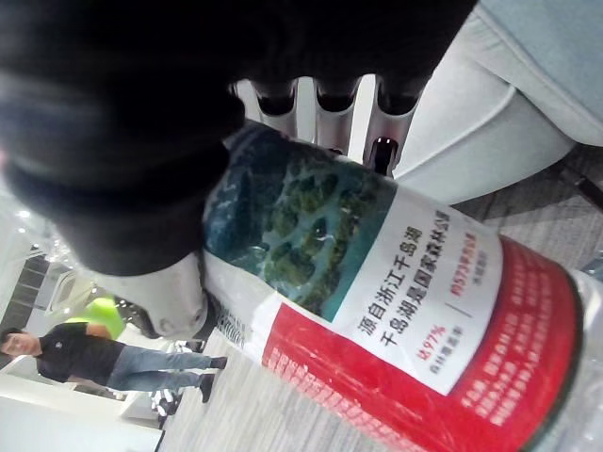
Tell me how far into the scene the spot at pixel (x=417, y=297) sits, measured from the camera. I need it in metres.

0.069

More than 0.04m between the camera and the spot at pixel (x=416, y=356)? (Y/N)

Y.

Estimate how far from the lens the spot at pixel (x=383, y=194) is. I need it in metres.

0.080

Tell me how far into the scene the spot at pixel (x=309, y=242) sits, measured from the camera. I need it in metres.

0.075

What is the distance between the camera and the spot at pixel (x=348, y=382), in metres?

0.072

